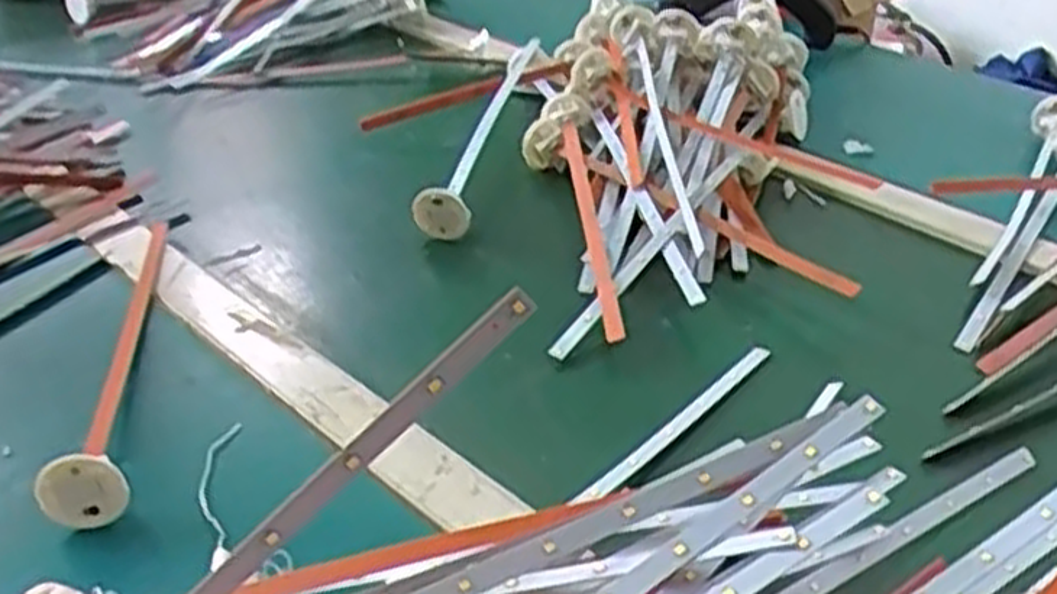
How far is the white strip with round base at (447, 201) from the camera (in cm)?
84.0
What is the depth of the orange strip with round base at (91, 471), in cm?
60.3
